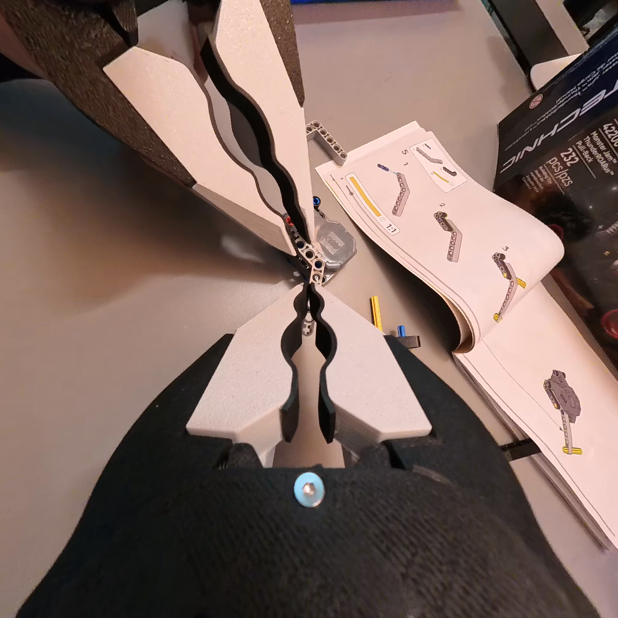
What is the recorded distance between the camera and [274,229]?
5.33 inches

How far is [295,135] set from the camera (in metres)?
0.121

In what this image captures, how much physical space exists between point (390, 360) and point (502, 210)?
0.714ft

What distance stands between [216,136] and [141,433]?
0.358ft

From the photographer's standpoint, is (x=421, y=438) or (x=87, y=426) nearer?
(x=421, y=438)

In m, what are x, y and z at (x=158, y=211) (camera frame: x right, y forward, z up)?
(-0.096, 0.166, 0.062)

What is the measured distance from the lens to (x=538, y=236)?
208 mm

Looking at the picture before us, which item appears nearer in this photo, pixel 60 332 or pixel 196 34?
pixel 196 34

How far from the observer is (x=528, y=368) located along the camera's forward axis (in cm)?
21.6

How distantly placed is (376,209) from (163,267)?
16.3 cm

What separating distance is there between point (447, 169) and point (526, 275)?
119 millimetres

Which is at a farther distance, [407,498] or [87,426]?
[87,426]

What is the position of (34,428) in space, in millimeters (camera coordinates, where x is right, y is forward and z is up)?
(-136, 128, -59)

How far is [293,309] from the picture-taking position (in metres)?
0.108

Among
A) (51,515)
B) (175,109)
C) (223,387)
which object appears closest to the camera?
(223,387)

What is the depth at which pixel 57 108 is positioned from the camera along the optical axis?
0.531 feet

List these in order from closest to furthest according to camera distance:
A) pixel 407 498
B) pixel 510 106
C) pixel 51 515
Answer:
pixel 407 498
pixel 51 515
pixel 510 106

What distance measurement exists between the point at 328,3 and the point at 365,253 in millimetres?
253

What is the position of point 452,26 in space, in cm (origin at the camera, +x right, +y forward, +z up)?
(16.1, 29.2, 31.7)

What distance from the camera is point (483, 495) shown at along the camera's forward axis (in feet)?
0.172

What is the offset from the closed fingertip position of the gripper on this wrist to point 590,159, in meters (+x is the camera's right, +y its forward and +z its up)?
(0.209, 0.041, 0.097)

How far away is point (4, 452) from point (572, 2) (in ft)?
3.273

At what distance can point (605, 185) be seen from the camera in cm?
19.3

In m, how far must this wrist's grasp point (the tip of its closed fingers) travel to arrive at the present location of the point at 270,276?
0.037

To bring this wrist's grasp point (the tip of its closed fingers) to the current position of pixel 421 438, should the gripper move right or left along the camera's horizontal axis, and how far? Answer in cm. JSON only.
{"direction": "right", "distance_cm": 2.7}

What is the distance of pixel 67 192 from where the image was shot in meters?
0.154

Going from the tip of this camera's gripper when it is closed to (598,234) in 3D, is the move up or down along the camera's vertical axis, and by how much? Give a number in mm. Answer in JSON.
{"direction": "up", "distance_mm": 46}
